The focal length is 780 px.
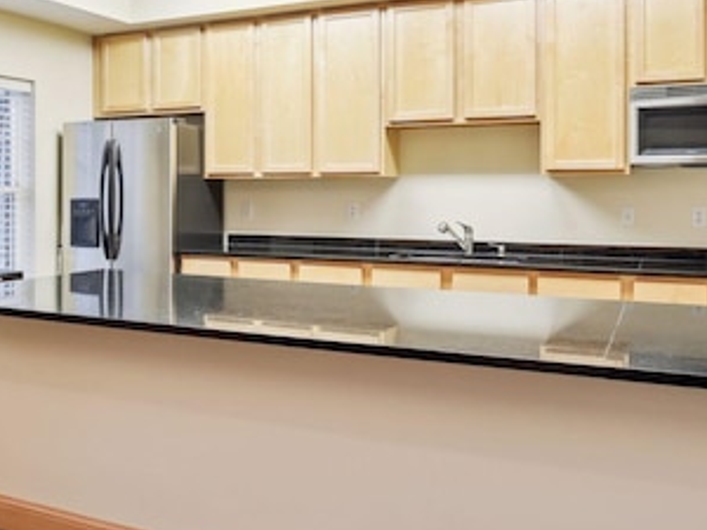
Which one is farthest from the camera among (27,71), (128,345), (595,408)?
(27,71)

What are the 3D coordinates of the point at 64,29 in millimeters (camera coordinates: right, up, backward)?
(-1936, 1577, -4934)

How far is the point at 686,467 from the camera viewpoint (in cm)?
191

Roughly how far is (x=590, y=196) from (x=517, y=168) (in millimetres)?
430

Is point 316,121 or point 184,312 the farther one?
point 316,121

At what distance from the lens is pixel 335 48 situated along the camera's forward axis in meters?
4.59

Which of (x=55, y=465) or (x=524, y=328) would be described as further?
(x=55, y=465)

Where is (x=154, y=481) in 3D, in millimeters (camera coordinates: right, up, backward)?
(-640, -685, -2509)

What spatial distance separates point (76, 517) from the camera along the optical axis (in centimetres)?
264

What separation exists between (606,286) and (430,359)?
2.41m

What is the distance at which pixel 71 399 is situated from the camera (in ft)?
8.58

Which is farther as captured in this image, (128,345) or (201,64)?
(201,64)

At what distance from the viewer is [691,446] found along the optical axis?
75.1 inches

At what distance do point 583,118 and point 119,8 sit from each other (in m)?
2.88

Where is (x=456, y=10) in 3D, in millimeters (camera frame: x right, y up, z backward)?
(568, 1430, -4321)

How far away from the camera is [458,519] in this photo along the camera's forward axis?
2132 millimetres

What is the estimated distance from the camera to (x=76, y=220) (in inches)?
193

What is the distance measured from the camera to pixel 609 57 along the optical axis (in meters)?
4.06

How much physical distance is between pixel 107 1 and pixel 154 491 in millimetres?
3286

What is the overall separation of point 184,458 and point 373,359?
0.73 m

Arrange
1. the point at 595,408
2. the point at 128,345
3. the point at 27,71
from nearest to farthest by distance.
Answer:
the point at 595,408, the point at 128,345, the point at 27,71

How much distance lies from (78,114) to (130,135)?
65 cm

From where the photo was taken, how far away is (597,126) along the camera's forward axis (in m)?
4.13
